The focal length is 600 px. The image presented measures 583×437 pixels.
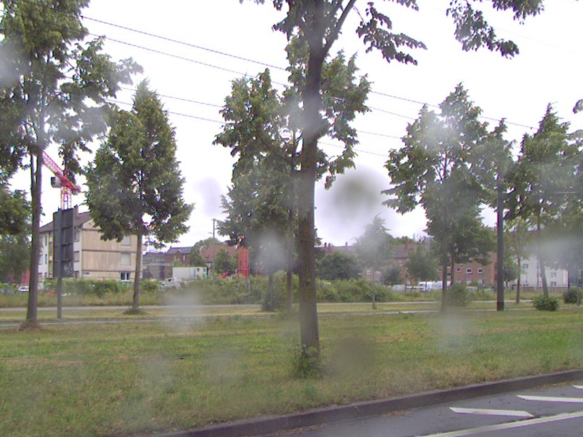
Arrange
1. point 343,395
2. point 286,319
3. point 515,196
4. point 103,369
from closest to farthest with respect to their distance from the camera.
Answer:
point 343,395 → point 103,369 → point 286,319 → point 515,196

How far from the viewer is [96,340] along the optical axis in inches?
535

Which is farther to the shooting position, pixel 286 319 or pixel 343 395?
pixel 286 319

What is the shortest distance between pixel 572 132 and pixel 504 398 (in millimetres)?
9514

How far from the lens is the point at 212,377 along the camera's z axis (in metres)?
8.54

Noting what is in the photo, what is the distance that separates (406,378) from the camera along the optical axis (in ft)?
27.3

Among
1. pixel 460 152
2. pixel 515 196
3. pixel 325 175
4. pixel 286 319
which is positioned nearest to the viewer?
pixel 286 319

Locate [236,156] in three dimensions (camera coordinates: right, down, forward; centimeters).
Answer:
(-223, -235, 2404)

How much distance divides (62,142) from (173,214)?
47.0ft

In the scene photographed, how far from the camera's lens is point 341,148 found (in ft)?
84.8

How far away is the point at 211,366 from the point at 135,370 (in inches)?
54.7

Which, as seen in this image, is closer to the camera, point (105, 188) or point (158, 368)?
point (158, 368)

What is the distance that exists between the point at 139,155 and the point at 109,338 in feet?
64.7

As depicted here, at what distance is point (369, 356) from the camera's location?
34.6 feet

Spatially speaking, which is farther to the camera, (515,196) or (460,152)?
(515,196)

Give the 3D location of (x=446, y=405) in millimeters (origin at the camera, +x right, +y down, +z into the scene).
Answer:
(1876, 2215, 7668)

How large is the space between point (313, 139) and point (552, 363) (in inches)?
205

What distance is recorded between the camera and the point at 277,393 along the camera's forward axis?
23.5 feet

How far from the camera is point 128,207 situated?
110 feet

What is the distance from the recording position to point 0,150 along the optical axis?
16428 millimetres

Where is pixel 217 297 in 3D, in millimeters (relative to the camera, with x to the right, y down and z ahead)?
(-5855, 5944, 46792)

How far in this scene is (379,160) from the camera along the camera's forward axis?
30.9 meters

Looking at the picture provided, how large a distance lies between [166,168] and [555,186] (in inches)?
843
